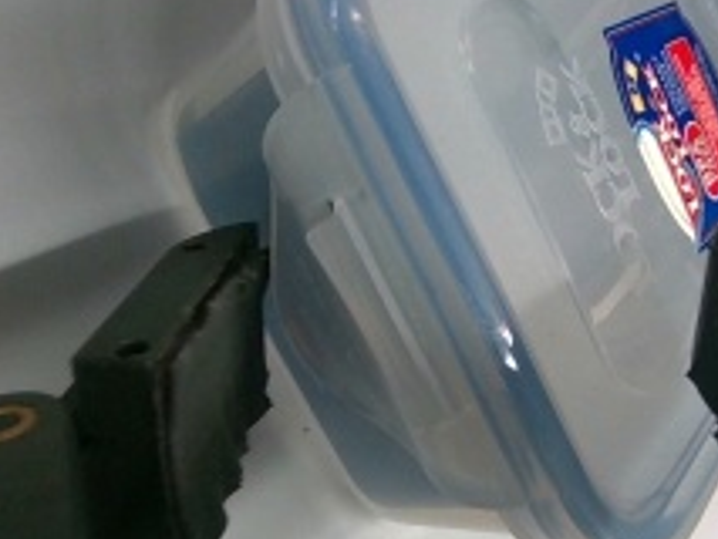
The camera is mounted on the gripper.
the point at (503, 25) observed depth:
9 centimeters
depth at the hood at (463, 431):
can't see any hood
estimated depth of the container at (493, 190):
8 centimeters
